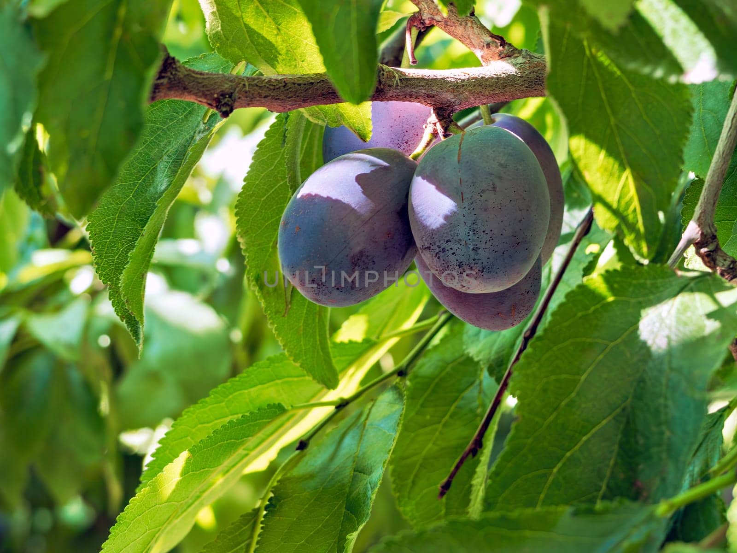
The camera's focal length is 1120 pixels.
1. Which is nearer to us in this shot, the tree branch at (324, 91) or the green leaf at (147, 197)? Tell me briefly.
Going with the tree branch.
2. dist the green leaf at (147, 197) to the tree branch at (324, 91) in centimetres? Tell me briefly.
About 7.9 cm apart.
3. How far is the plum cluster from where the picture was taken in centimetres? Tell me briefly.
It's roughly 30.4 cm from the lens.
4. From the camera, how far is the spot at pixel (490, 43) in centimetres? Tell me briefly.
It's roughly 32.0 cm from the lens.
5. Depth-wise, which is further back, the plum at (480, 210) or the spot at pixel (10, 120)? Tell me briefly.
Probably the plum at (480, 210).
